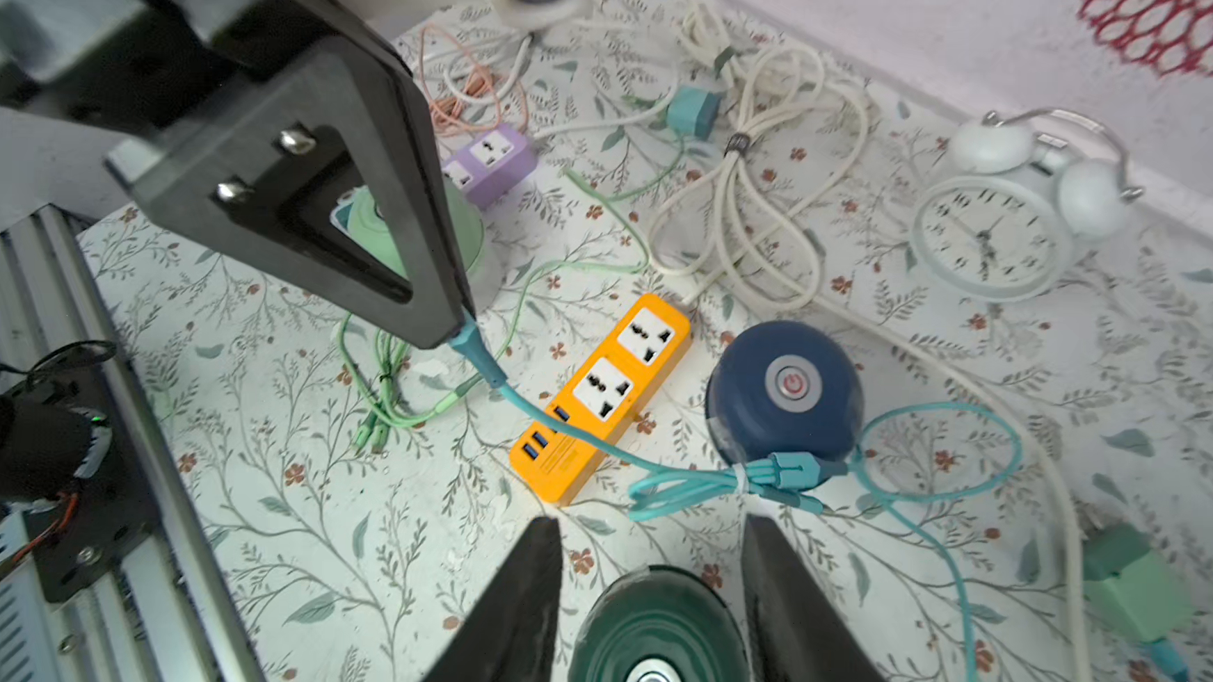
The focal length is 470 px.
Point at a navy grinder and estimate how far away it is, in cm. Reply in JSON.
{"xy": [784, 388], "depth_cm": 25.2}
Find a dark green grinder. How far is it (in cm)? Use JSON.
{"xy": [657, 638], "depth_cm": 21.0}
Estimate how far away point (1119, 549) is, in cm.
28.4
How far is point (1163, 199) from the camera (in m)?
0.432
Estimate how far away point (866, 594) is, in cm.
30.3
